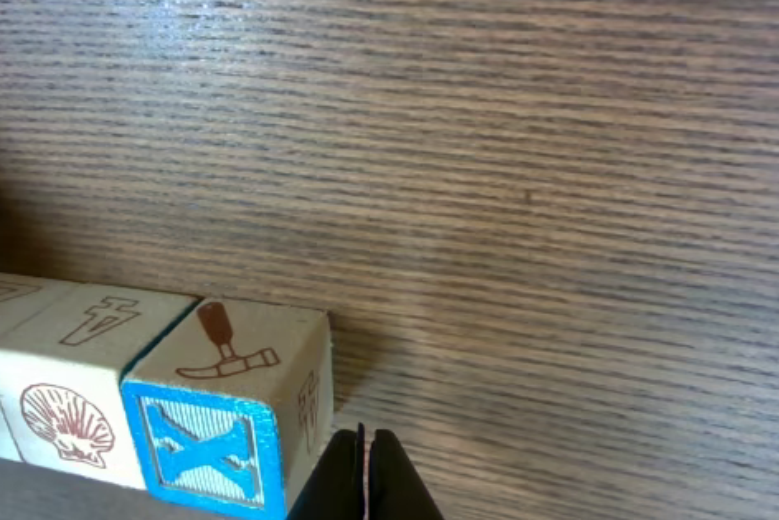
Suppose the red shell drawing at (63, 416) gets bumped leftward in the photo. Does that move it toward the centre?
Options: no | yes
no

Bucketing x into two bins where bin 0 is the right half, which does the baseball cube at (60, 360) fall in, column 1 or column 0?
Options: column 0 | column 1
column 1

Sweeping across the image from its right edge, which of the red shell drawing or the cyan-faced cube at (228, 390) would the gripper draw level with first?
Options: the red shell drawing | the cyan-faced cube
the cyan-faced cube

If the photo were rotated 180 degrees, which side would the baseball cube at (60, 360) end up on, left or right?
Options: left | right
right

